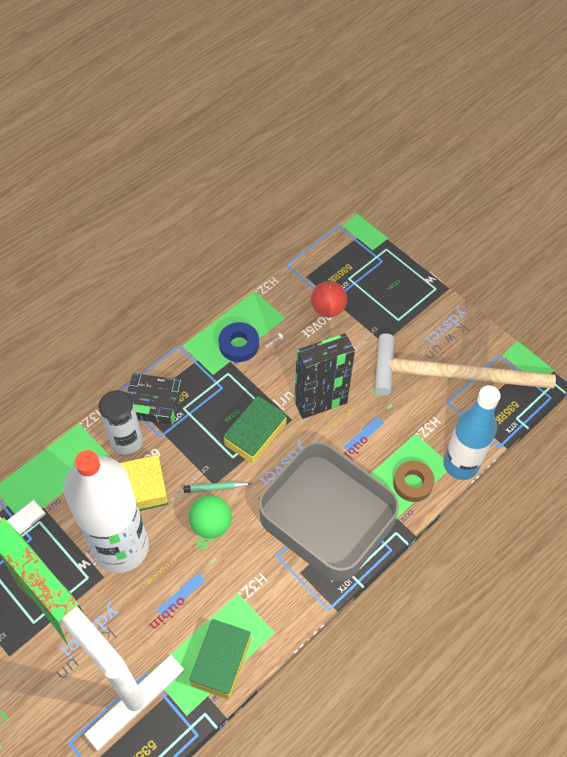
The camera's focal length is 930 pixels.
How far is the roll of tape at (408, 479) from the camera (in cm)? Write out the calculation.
Real size ≈ 6.3 cm
Endpoints: (394, 474), (432, 487)
Size in the image = √((432 - 394)² + (487 - 474)²) = 40 px
Distance = focal length × real size / size in the image = 930 × 6.3 / 40 = 146.5 cm
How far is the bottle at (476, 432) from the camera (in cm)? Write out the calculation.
Real size ≈ 5.8 cm
Endpoints: (456, 424), (492, 440)
Size in the image = √((492 - 456)² + (440 - 424)²) = 39 px
Distance = focal length × real size / size in the image = 930 × 5.8 / 39 = 138.3 cm
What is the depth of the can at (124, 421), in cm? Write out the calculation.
Real size ≈ 5.1 cm
Endpoints: (105, 428), (136, 418)
Size in the image = √((136 - 105)² + (428 - 418)²) = 33 px
Distance = focal length × real size / size in the image = 930 × 5.1 / 33 = 143.7 cm
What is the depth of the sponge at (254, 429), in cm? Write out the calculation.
Real size ≈ 10.0 cm
Endpoints: (236, 452), (274, 406)
Size in the image = √((274 - 236)² + (452 - 406)²) = 60 px
Distance = focal length × real size / size in the image = 930 × 10.0 / 60 = 155.0 cm
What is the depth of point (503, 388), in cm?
160.7
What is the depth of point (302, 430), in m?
1.56
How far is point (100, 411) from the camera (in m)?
1.43
